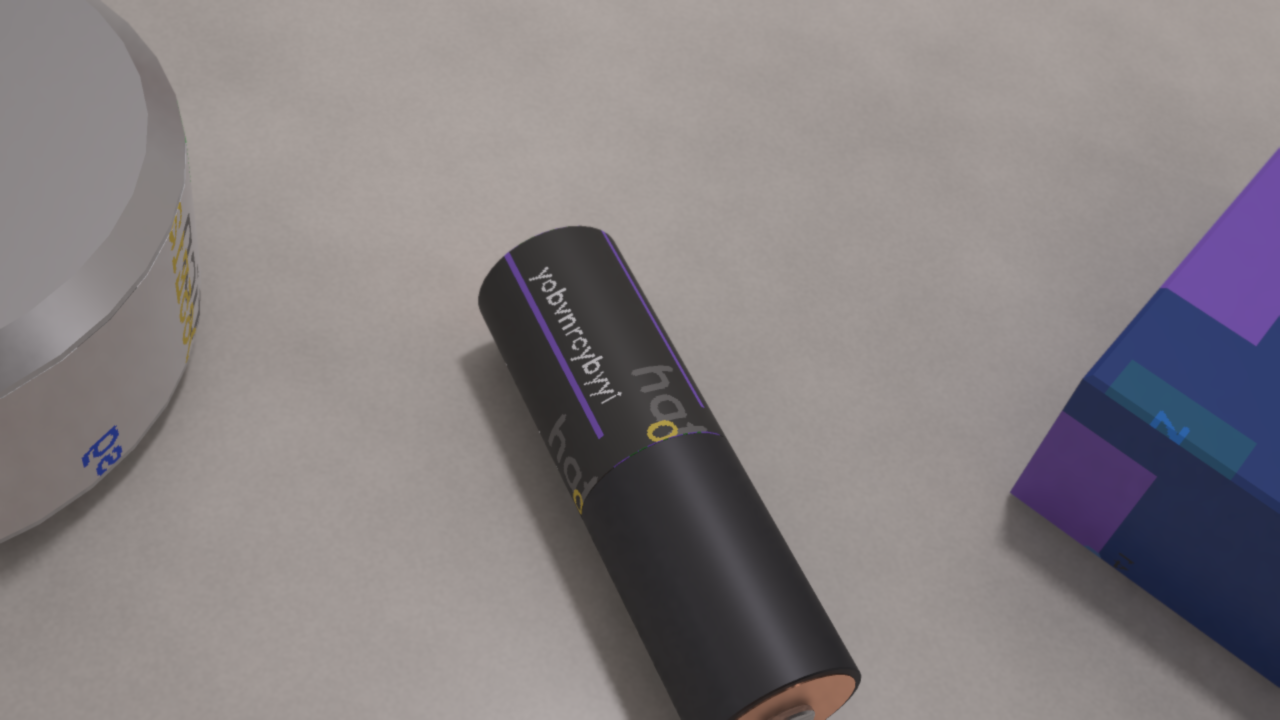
distance camera the battery near column 661, row 488
Roughly is fine. Write numbers in words.
Seven inches
For the point at column 688, row 711 and the point at column 651, row 253, which is farther from the camera?
The point at column 651, row 253
Estimate how far from the lens the point at column 190, row 302 is. Roughly is fine. Write numbers in words.
Eight inches
